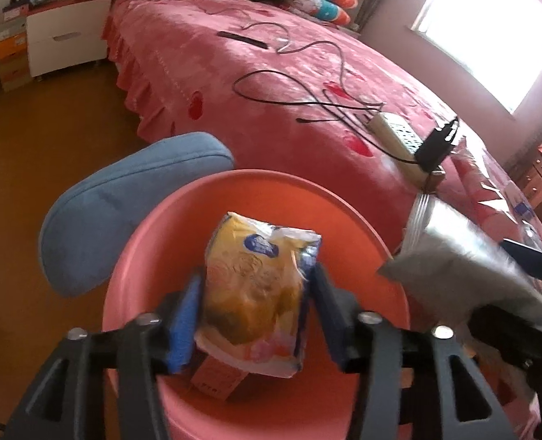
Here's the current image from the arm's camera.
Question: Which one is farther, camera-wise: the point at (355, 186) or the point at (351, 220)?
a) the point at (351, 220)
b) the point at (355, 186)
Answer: b

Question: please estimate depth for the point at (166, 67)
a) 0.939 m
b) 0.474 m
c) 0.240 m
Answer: b

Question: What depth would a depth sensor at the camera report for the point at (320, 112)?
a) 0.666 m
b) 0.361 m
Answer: b

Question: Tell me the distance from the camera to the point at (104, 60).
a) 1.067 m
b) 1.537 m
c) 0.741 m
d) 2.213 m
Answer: a

